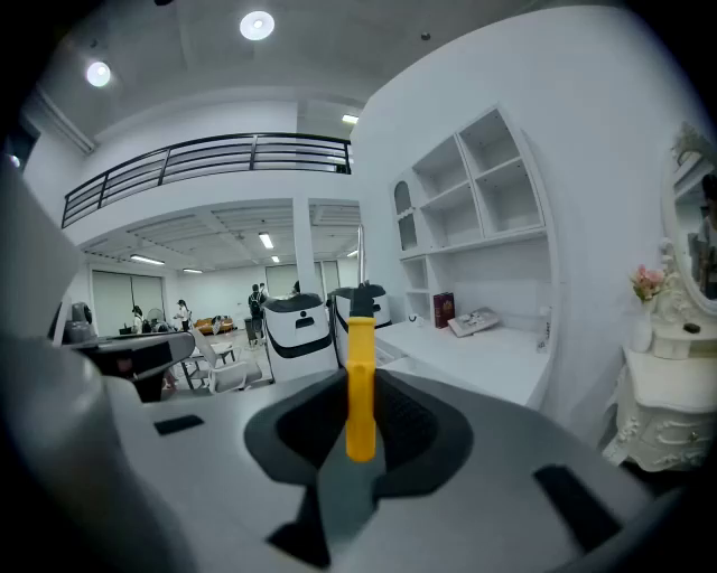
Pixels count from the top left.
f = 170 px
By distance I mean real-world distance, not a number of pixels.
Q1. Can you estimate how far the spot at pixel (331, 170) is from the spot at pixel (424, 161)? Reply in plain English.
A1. approx 2.21 m

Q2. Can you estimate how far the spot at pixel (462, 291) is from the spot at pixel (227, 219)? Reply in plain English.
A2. approx 4.03 m

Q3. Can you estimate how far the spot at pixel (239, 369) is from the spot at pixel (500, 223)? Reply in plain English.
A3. approx 2.26 m

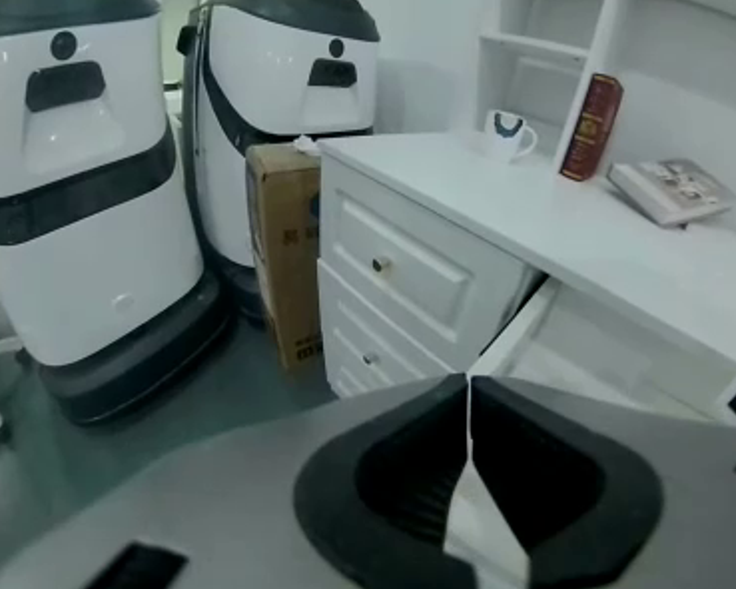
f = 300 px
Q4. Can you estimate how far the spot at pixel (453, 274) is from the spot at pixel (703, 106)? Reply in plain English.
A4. approx 0.75 m

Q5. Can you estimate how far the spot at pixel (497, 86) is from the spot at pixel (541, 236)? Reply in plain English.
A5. approx 0.61 m

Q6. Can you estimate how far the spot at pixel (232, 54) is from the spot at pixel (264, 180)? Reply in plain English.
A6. approx 0.45 m

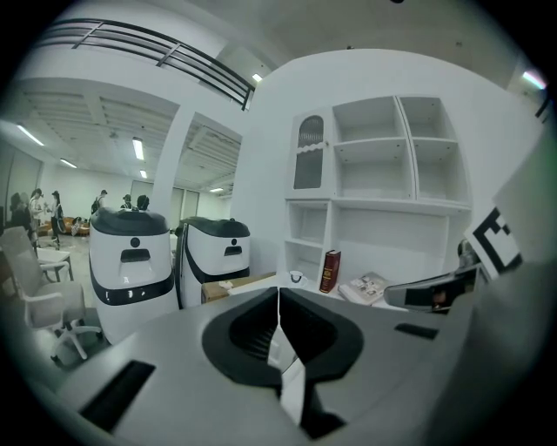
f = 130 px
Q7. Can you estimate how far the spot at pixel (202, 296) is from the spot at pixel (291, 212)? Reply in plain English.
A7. approx 0.81 m

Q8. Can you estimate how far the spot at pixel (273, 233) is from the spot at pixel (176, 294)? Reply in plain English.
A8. approx 0.99 m

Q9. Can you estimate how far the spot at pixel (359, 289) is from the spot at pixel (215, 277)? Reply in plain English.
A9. approx 0.95 m

